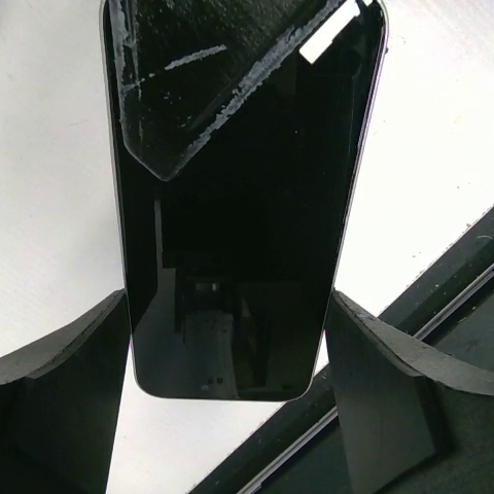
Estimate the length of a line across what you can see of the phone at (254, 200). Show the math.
Actual size ~ 6.6 cm
Opposite edges: (118, 200), (350, 200)
Size in the image = 350 - 118 = 232 px
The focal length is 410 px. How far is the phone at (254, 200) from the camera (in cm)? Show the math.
Depth = focal length * actual size / size in the image = 410 * 6.6 / 232 = 11.7 cm
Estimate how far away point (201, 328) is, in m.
0.14
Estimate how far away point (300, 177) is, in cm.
11.3
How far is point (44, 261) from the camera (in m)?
0.25
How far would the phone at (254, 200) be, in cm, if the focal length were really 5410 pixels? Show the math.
Depth = focal length * actual size / size in the image = 5410 * 6.6 / 232 = 153.9 cm
